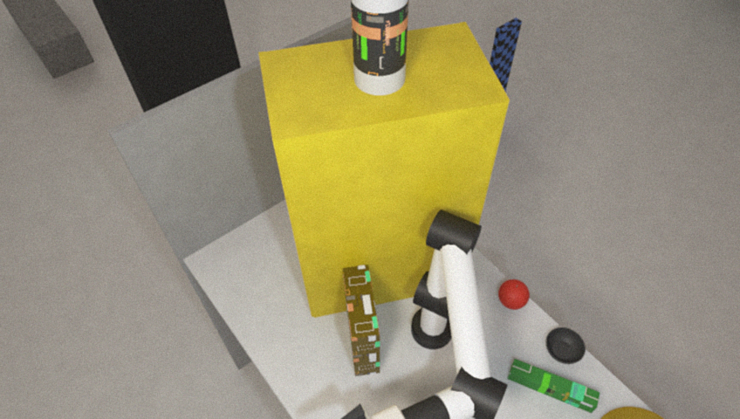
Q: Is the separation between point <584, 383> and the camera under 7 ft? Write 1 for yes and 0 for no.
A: 1
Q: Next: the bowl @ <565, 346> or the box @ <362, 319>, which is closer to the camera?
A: box
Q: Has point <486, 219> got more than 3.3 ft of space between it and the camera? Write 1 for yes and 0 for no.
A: 1
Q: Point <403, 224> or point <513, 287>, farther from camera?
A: point <513, 287>
